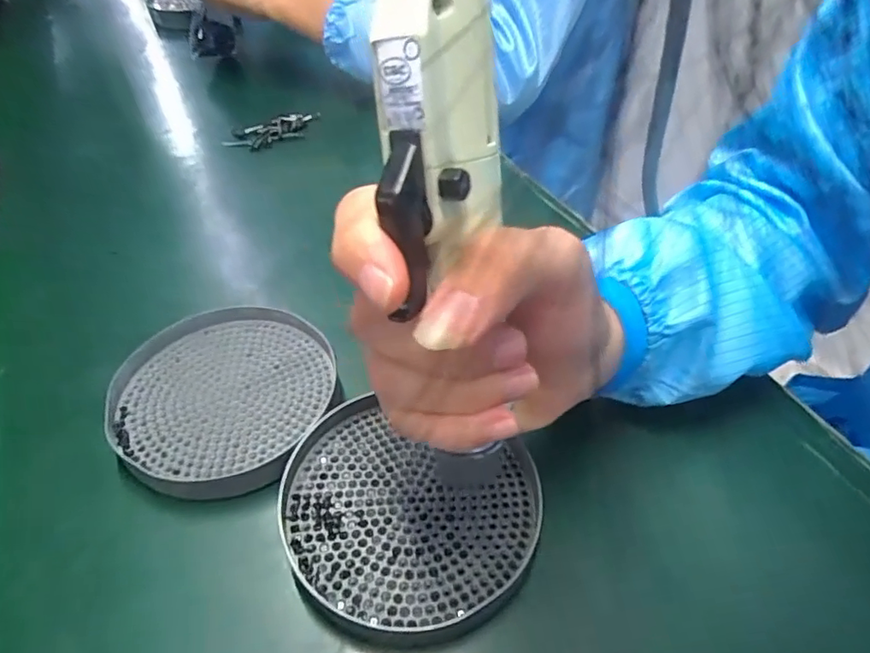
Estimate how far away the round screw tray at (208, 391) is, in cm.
30.1
